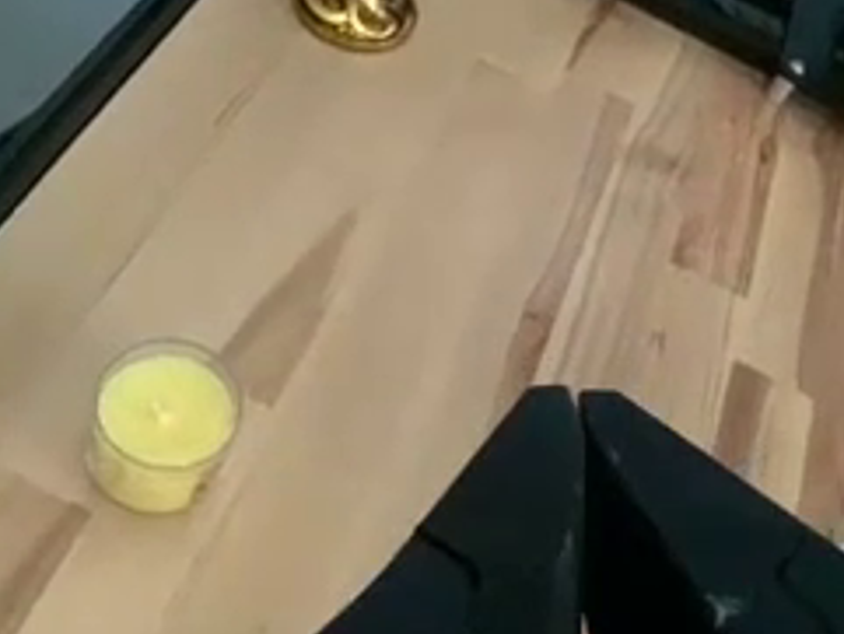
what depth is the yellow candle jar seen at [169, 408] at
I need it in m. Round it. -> Somewhere near 0.40 m.
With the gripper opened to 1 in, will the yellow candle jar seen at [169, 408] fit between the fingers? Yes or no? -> no
